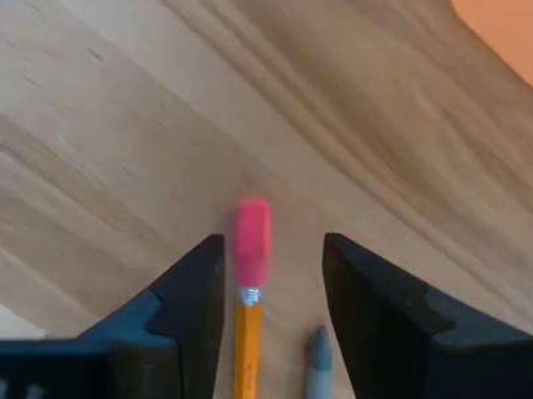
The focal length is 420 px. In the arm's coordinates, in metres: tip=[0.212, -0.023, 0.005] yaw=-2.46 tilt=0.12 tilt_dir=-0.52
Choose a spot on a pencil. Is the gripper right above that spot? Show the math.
Pencil: pixel (248, 285)
Spot straight below the gripper: (277, 223)
Error right in the image ~ -0.008 m
Error up in the image ~ -0.019 m
Image right, in the arm's axes = (cos(yaw), sin(yaw)) = (cos(-2.46), sin(-2.46)) = (-0.777, -0.630)
Image up, in the arm's axes = (-sin(yaw), cos(yaw)) = (0.630, -0.777)
Move = error right * image right + error up * image up = -0.008 * (-0.777, -0.630) + (-0.019) * (0.630, -0.777) = (-0.006, 0.020) m
Goal = tip + move = (0.212, -0.023) + (-0.006, 0.020) = (0.206, -0.003) m
Length of the move = sqrt((-0.006)**2 + 0.020**2) = 0.021 m
Lined up (within 0.02 m)? 0.021 >= 0.02, so no
